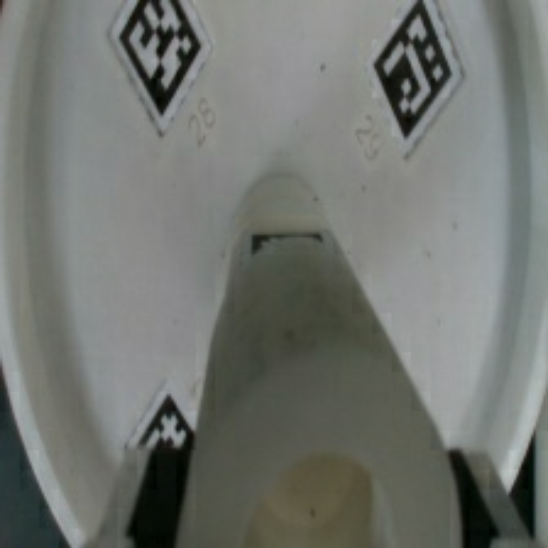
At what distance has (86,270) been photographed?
0.480ft

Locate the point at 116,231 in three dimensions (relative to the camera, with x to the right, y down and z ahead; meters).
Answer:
(-0.060, -0.008, 0.144)

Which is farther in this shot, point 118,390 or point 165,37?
point 118,390

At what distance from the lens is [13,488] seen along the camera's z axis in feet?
0.538

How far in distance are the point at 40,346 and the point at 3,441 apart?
3.7 cm

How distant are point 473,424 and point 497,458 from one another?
0.011m

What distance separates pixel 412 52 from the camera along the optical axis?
136 millimetres

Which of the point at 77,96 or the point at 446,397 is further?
the point at 446,397

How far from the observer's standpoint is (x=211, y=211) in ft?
0.472

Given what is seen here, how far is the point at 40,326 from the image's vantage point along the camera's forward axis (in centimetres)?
14.6

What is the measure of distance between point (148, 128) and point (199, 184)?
0.82 inches

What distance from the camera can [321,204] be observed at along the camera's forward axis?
144 millimetres

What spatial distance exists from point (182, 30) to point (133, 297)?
0.059m

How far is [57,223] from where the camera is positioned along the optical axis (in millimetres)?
143

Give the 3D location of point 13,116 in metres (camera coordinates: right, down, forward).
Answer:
(-0.088, -0.029, 0.128)

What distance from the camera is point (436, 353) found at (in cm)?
15.6

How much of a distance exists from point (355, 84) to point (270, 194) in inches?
1.48

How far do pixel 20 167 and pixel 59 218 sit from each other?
0.051ft

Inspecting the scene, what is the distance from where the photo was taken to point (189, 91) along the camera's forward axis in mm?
136

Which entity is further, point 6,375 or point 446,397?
point 446,397

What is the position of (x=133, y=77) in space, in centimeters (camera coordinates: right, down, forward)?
(-5.0, -3.8, 13.5)
